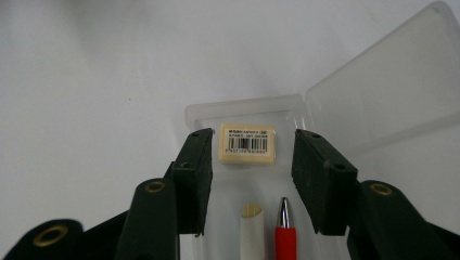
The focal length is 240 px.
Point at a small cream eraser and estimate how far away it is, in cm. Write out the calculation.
Position in the image: (246, 143)
Edges: (219, 143), (273, 143)
Size in pixels = 273 - 219 = 54 px
Actual size ≈ 3.2 cm
Depth = focal length · actual size / size in pixels = 240 · 3.2 / 54 = 14.2 cm
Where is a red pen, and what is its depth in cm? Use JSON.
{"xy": [284, 231], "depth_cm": 12.6}
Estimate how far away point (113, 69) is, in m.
0.17
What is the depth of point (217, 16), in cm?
18.7
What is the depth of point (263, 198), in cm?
14.3
